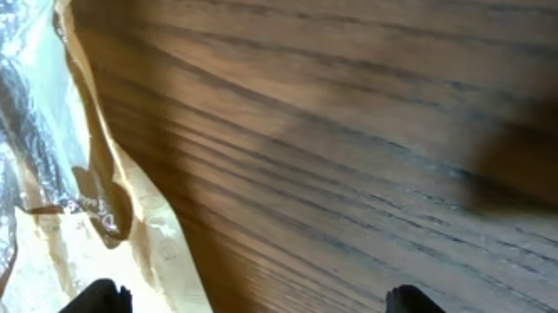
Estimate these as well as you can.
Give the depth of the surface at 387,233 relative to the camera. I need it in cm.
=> Roughly 12.0 centimetres
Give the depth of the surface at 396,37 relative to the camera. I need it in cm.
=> Roughly 9.8 centimetres
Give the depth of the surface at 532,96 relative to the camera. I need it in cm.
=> Roughly 9.0 centimetres
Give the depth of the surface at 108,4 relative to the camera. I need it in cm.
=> Roughly 13.4 centimetres
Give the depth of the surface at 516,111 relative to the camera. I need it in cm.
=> Roughly 9.2 centimetres
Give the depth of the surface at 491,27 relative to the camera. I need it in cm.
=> Roughly 8.8 centimetres
